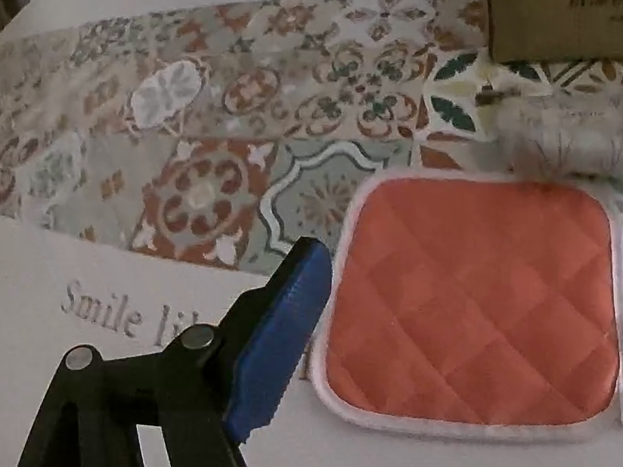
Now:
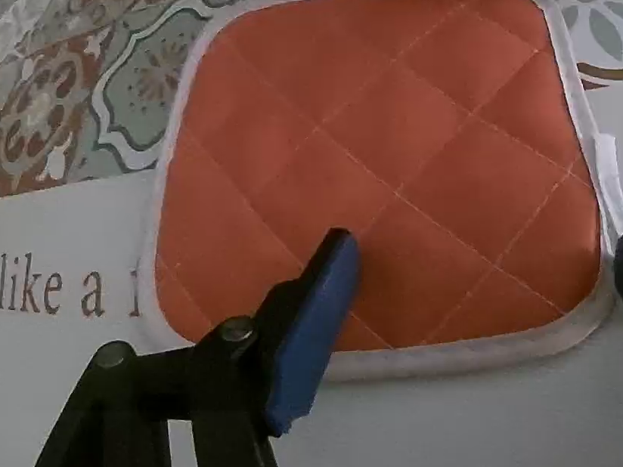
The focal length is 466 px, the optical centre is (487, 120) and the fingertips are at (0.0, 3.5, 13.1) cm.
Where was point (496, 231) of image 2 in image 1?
[555, 365]
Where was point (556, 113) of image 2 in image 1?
[605, 297]
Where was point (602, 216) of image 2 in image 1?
[621, 367]
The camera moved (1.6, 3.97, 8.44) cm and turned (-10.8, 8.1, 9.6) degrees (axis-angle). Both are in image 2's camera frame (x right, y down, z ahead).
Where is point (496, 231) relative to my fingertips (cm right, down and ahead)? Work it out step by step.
Same point in image 1: (555, 365)
Lens distortion: too large to triangulate
Depth by eye ≈ 12.5 cm
Right of the camera = (x − centre x) × depth ÷ focal length = (496 − 487) × 12.5 ÷ 466 = 0.2 cm
Down from the camera = (y − centre y) × depth ÷ focal length = (231 − 120) × 12.5 ÷ 466 = 3.0 cm
Offset = (right, down, depth) − fingertips = (0.2, 3.0, 12.5) − (0.0, 3.5, 13.1) = (0.2, -0.5, -0.6) cm
Between the fingers? yes
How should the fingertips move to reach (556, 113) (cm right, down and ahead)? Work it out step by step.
Same point in image 1: (605, 297)
Lens distortion: too large to triangulate
Depth by eye ≈ 14.6 cm
Right of the camera = (x − centre x) × depth ÷ focal length = (556 − 487) × 14.6 ÷ 466 = 2.2 cm
Down from the camera = (y − centre y) × depth ÷ focal length = (113 − 120) × 14.6 ÷ 466 = -0.2 cm
Offset = (right, down, depth) − fingertips = (2.2, -0.2, 14.6) − (0.0, 3.5, 13.1) = (2.2, -3.7, 1.5) cm
Between the fingers? no
